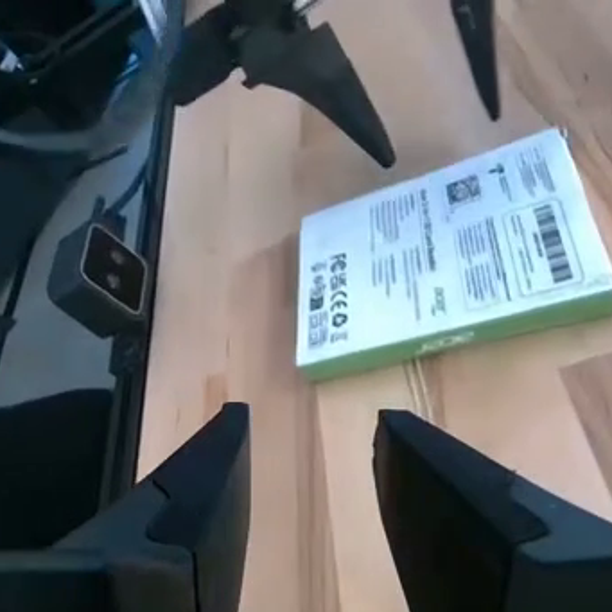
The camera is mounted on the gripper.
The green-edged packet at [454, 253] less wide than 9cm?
No.
